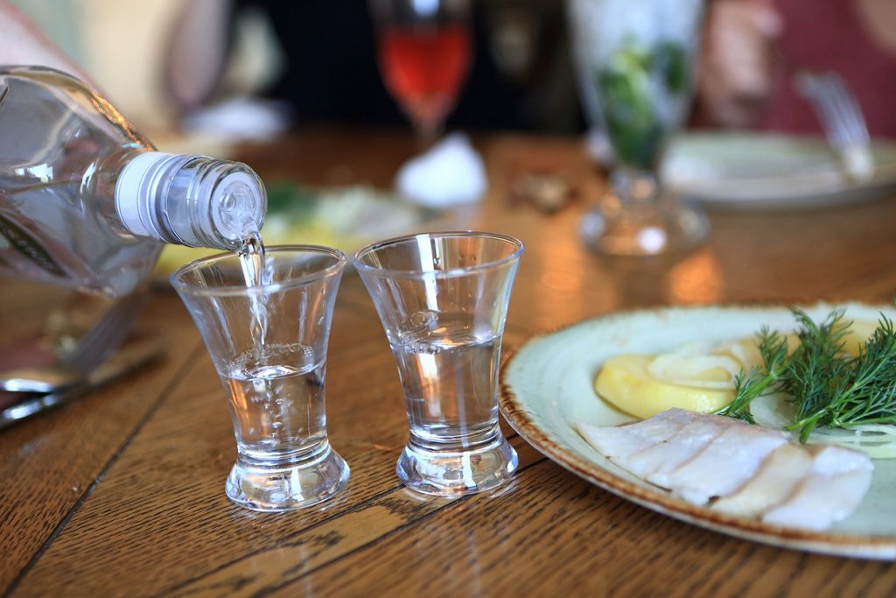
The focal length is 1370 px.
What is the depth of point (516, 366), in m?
0.519
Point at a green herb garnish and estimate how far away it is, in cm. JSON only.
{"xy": [640, 99], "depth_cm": 72.3}
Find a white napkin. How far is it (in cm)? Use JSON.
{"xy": [240, 119], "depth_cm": 124.8}
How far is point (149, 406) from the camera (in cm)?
56.8
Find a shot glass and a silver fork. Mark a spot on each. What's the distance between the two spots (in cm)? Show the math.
Shot glass: at (271, 369), depth ≈ 48.0 cm
Silver fork: at (840, 120), depth ≈ 85.3 cm
Gap across the image ≈ 33.5 cm
Depth gap = 85.3 - 48.0 = 37.3 cm
Total distance = √(gap across the image² + depth gap²) = √(33.5² + 37.3²) = 50.1 cm
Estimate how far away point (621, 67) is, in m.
0.717
